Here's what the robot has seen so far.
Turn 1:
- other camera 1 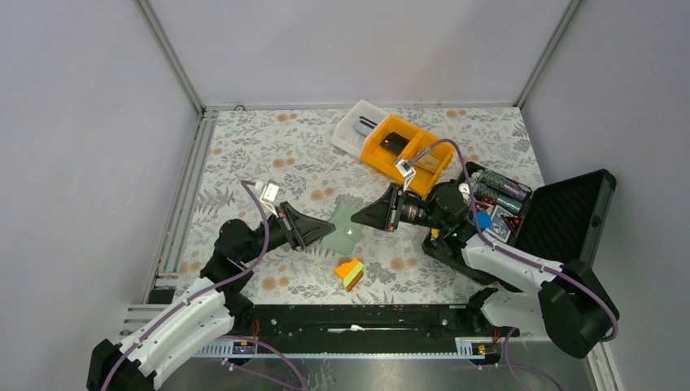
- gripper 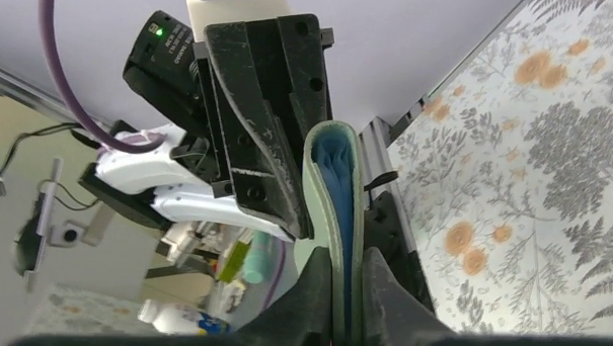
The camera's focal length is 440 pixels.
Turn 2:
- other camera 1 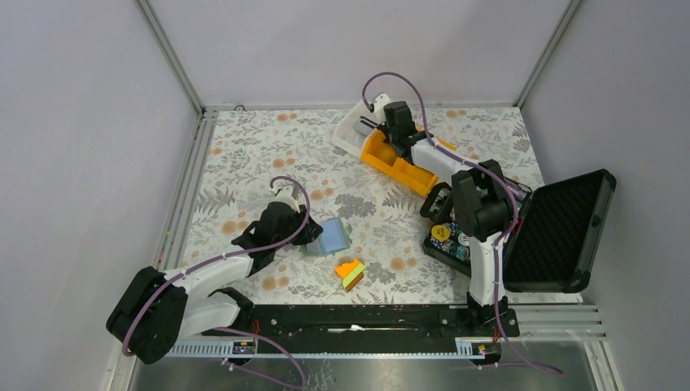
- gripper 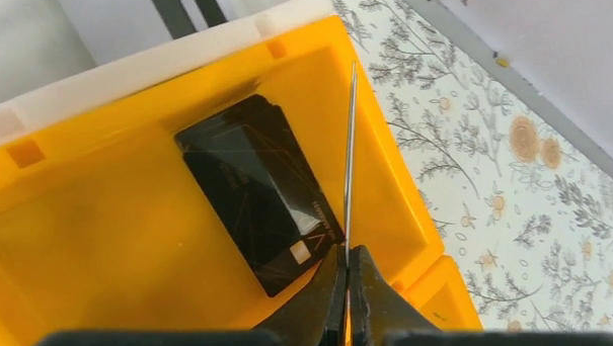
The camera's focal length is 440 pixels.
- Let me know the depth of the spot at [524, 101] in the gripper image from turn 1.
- roughly 47.4 cm
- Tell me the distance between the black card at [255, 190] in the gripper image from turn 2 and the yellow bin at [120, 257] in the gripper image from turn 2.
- roughly 7.1 cm
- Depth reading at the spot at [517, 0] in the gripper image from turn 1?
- roughly 63.1 cm
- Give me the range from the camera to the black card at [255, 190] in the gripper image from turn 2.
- roughly 23.4 cm
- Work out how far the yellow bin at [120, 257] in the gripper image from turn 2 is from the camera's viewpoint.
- roughly 21.0 cm
